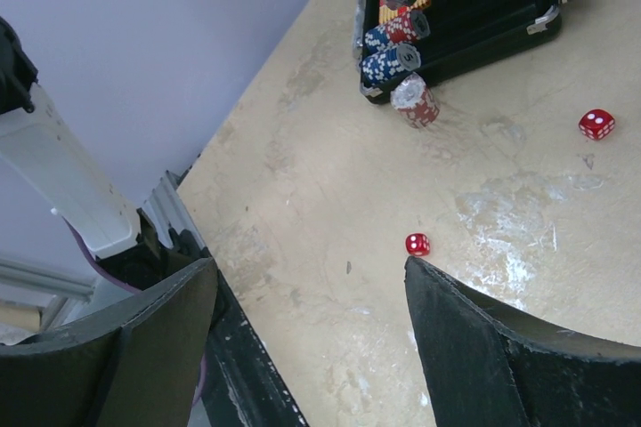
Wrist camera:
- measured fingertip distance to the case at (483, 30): 39 cm
